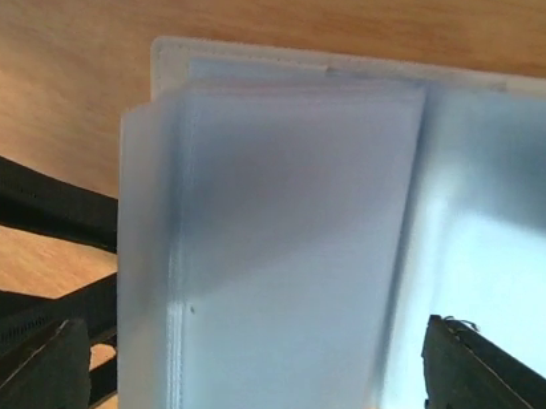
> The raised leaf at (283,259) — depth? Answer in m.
0.119 m
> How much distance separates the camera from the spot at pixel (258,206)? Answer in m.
0.111 m
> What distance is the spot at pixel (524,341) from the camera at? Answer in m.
0.135 m
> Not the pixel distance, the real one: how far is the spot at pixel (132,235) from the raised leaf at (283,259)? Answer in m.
0.034 m
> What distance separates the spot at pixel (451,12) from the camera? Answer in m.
0.120 m
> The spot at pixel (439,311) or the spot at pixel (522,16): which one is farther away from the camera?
the spot at pixel (439,311)
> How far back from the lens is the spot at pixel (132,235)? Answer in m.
0.105 m
